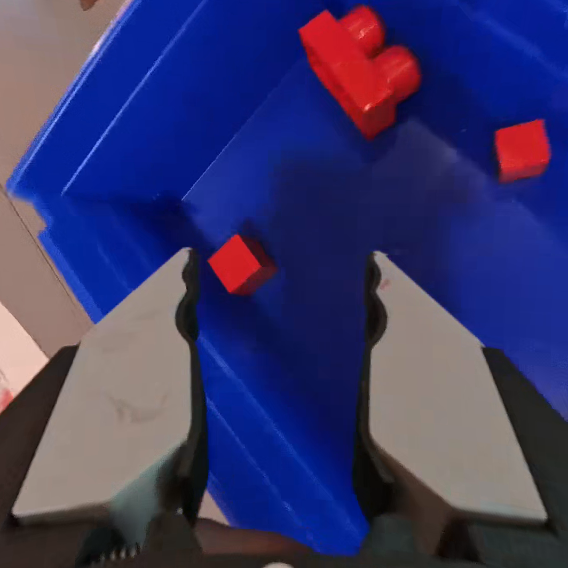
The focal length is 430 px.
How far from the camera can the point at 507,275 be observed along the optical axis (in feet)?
0.712

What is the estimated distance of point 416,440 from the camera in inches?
2.83

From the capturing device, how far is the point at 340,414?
0.802ft

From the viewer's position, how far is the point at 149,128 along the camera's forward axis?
23.8 cm

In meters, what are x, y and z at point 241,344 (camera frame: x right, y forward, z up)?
(-0.024, 0.244, -0.034)

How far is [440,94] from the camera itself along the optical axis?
0.236 metres

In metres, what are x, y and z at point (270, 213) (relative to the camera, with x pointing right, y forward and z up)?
(-0.008, 0.269, 0.044)

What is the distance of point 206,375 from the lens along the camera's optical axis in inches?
7.96

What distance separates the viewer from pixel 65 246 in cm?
20.6

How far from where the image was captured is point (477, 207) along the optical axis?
0.225 m

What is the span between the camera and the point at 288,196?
26.6 cm

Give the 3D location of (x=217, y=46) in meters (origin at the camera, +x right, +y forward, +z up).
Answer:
(-0.035, 0.224, 0.123)

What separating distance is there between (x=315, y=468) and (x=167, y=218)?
7.35 inches

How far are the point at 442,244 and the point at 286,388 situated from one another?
0.383 feet
